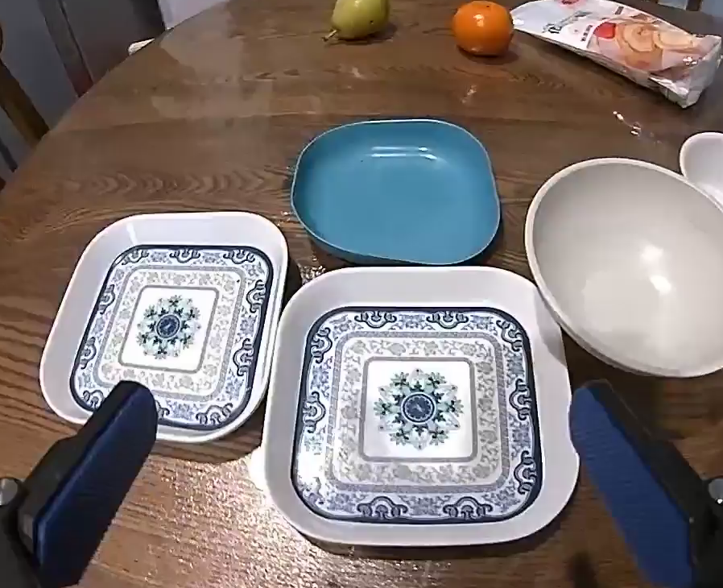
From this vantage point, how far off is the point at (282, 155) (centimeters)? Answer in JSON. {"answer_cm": 36}
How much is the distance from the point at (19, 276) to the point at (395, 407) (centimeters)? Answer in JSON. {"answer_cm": 29}
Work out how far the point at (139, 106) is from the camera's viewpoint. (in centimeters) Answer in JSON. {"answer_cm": 43}
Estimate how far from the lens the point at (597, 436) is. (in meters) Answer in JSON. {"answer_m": 0.10}
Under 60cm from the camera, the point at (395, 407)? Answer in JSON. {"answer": true}
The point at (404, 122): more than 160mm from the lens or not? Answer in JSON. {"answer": true}
